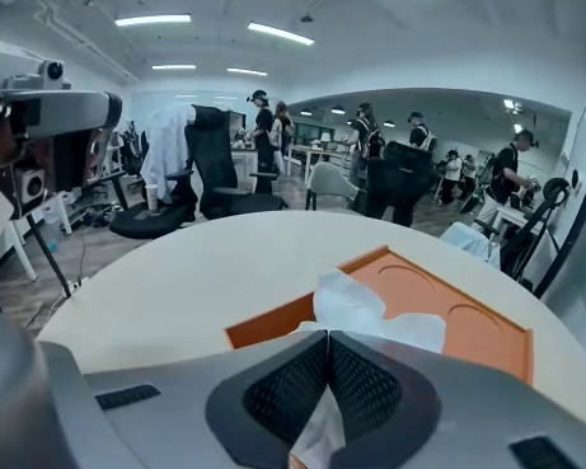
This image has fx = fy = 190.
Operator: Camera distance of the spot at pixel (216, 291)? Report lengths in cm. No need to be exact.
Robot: Looks like 30cm.
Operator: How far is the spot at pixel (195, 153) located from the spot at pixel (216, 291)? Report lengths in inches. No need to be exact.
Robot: Straight line: 50in.
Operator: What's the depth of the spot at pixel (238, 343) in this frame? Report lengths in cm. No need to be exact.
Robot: I'd say 18cm.
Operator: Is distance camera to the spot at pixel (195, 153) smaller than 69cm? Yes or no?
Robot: no
